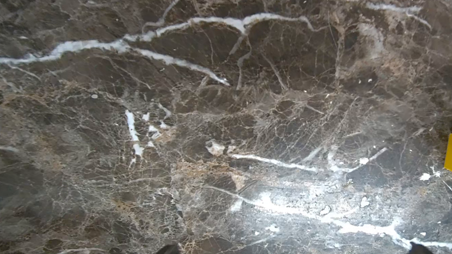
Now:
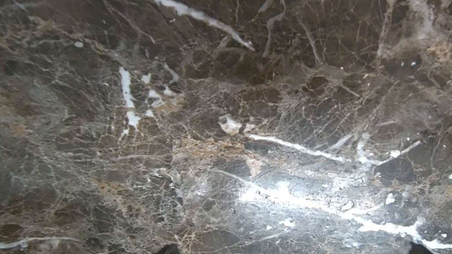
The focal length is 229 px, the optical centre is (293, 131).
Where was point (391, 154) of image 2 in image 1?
[360, 161]
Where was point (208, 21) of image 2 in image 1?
[189, 67]
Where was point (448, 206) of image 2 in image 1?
[423, 206]
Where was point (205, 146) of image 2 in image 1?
[196, 167]
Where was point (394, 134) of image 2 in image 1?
[360, 143]
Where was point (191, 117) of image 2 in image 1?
[183, 144]
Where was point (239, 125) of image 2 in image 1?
[222, 147]
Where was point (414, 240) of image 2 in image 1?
[394, 239]
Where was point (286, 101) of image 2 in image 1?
[260, 124]
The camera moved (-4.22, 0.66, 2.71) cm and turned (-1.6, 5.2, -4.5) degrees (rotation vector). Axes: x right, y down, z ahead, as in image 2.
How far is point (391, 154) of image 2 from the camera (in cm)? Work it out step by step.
Match in image 1: (360, 161)
Lens distortion: small
Corrected for the turn = (360, 161) rotated by (1.6, -5.2, 4.5) degrees = (336, 158)
Shift in x = 336 - 391 = -55 px
Pixels from centre = 336 - 293 = 43 px
Depth = (focal length · move right - pixels from centre · move ahead) / shift = (229 · (-4.22) - 43 · 2.71) / (-55) = (-966.38 - 116.53) / (-55) = -1082.91 / (-55) = 19.7 cm
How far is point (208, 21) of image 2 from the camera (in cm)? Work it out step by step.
Match in image 1: (189, 67)
Lens distortion: small, but non-square pixels can throw off triangulation
Depth ≈ 15.7 cm
